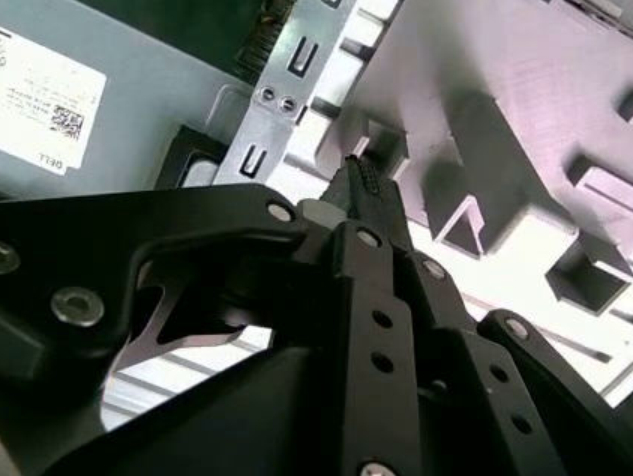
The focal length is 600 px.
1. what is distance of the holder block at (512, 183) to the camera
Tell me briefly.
Looks like 24.6 cm.
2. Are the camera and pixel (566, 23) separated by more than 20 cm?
Yes.
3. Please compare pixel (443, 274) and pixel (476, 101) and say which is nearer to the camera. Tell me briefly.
Pixel (443, 274) is closer.
